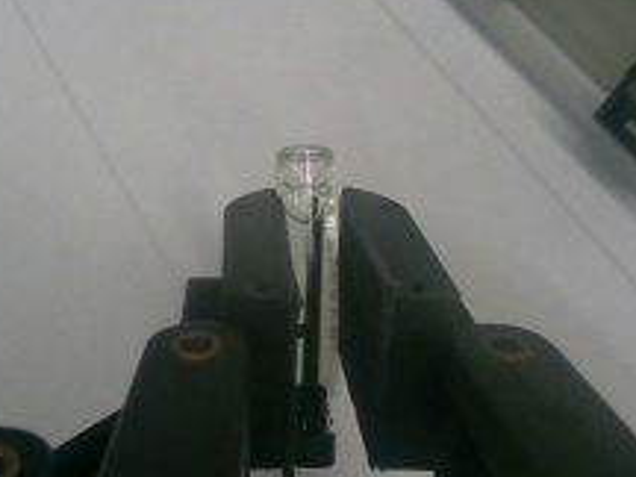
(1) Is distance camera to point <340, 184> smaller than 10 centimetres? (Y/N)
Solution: N.
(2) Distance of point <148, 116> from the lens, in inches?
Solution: I'd estimate 6.9 inches.
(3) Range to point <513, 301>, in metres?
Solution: Estimated at 0.158 metres.
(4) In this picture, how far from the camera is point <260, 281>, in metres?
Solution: Roughly 0.078 metres from the viewpoint.
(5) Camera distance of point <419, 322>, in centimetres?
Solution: That's 7.6 centimetres.
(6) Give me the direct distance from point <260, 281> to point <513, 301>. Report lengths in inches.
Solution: Straight line: 3.8 inches.
